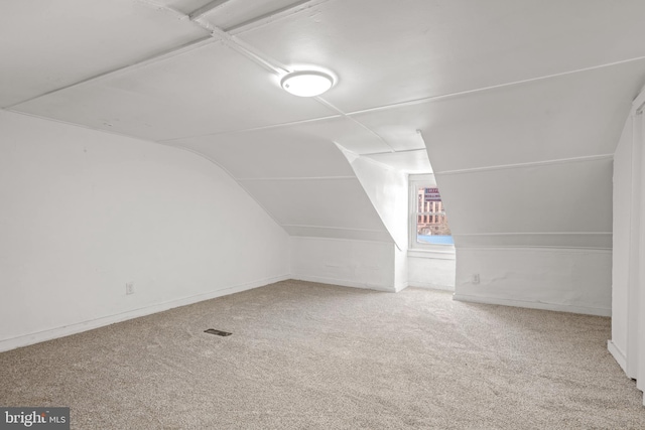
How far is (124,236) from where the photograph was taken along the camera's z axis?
3814 millimetres

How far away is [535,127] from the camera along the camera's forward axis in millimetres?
2865

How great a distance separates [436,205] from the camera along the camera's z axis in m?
5.70

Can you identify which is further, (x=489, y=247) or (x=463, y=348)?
(x=489, y=247)

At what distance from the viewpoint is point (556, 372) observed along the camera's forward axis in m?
2.66

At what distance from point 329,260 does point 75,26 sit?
15.4 ft

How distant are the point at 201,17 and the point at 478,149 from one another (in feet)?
8.81

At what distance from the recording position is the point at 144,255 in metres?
4.02

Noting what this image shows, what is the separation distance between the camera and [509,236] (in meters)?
4.40

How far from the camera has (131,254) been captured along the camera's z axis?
3.88 m

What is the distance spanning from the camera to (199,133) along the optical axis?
368 centimetres

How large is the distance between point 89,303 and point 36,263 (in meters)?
0.62

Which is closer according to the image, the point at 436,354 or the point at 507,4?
the point at 507,4

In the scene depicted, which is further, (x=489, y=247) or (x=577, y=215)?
(x=489, y=247)

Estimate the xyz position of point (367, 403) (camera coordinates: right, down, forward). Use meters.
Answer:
(0.28, 1.19, 2.21)

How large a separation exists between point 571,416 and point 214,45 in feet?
9.61

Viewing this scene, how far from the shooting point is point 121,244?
12.4 ft

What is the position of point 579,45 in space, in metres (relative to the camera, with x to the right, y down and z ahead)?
(1.29, -0.85, 1.75)

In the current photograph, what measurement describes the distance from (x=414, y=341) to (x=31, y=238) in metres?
3.60

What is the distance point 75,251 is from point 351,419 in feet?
9.96

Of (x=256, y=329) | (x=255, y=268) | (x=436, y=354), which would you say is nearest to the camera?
(x=436, y=354)

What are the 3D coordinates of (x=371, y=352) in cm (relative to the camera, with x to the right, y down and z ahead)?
(42, 119, 301)

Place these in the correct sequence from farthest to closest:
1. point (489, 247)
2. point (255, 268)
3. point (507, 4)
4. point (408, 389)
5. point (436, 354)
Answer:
1. point (255, 268)
2. point (489, 247)
3. point (436, 354)
4. point (408, 389)
5. point (507, 4)
